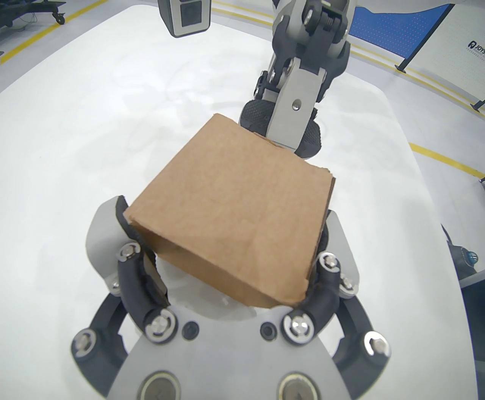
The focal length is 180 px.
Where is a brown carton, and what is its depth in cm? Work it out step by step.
Pixel: (234, 212)
Endpoints: (161, 171), (316, 252)
Apparent size = √((316 - 161)² + (252 - 171)²) = 175 px
Physical size ≈ 8.3 cm
Distance from the camera = focal length × physical size / apparent size = 180 × 8.3 / 175 = 8.5 cm
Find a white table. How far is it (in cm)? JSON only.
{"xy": [76, 113], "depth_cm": 18.8}
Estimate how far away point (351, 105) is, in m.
0.33
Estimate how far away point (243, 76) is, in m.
0.29
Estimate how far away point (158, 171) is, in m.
0.18
